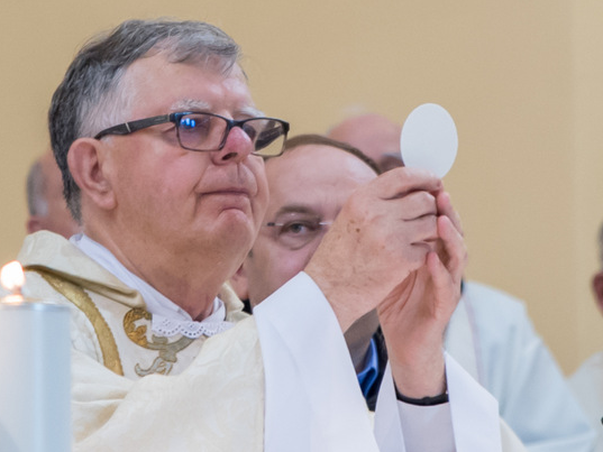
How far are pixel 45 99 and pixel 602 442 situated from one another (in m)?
2.38

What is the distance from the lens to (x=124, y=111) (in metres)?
4.78

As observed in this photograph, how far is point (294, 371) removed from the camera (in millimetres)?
3312

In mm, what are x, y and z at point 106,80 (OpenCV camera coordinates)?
(-370, -277, 4863)

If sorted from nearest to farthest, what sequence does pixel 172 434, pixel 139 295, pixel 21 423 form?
pixel 21 423
pixel 172 434
pixel 139 295

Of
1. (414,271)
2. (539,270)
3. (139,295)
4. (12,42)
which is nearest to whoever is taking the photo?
(414,271)

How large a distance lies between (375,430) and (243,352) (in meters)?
0.75

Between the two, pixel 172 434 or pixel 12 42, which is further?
pixel 12 42

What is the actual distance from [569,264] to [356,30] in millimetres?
1434

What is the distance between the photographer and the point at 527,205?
11147 millimetres

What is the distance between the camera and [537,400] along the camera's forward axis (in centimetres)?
884

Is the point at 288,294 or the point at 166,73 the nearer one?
the point at 288,294

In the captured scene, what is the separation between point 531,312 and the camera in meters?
11.0

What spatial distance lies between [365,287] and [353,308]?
1.3 inches

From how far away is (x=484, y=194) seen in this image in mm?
11104

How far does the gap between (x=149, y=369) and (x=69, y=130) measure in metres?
0.79

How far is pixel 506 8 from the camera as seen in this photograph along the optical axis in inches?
444

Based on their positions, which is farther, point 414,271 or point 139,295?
point 139,295

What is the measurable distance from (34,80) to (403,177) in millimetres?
5371

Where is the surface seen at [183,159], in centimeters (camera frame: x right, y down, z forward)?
(-21, -12, 460)

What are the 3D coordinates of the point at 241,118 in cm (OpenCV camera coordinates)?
(-11, -20, 471)

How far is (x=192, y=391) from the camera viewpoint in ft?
10.4

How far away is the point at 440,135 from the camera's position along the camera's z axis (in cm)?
358
